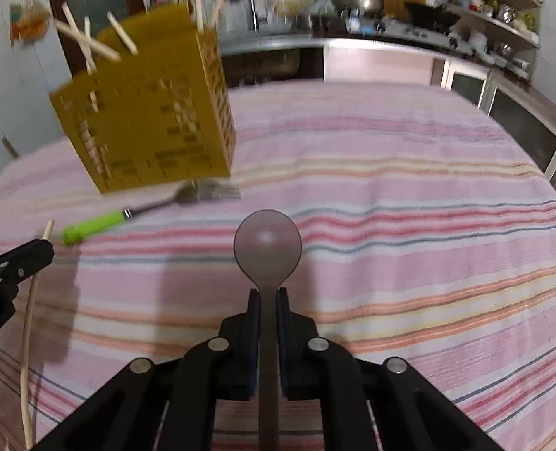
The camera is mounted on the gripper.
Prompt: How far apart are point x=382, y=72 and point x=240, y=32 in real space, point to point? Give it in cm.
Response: 72.3 centimeters

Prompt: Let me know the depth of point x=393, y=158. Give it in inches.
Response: 8.3 inches

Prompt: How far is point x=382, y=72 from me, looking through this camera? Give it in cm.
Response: 85.8 centimeters

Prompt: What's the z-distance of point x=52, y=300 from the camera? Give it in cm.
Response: 14.0 centimeters

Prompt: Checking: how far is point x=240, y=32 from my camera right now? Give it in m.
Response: 1.010 meters

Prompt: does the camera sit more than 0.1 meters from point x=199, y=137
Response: yep

